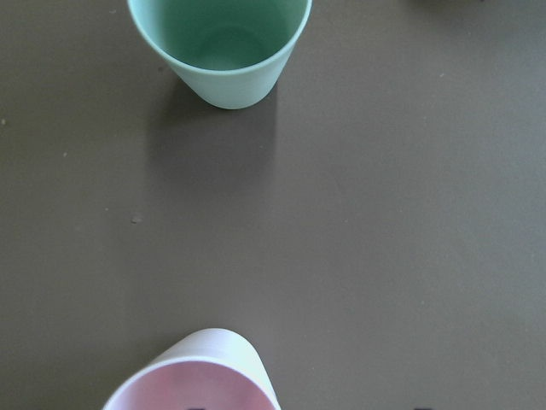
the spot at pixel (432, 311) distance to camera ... 240 millimetres
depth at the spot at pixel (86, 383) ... 230 millimetres
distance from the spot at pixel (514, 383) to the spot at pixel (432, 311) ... 67 millimetres
